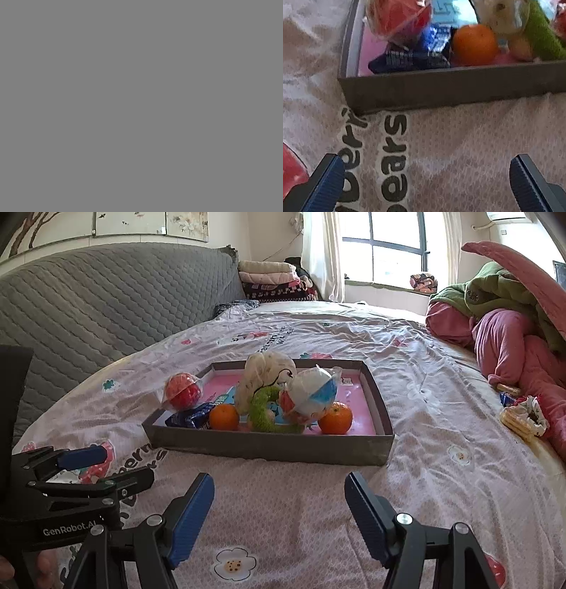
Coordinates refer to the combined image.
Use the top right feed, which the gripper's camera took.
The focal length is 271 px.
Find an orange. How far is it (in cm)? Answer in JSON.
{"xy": [473, 44], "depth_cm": 21.4}
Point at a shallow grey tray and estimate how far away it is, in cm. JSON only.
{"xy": [495, 84], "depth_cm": 19.6}
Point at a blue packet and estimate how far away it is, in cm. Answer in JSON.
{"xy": [410, 56], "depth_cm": 20.2}
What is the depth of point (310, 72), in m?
0.235
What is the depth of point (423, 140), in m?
0.181
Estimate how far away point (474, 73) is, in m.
0.188
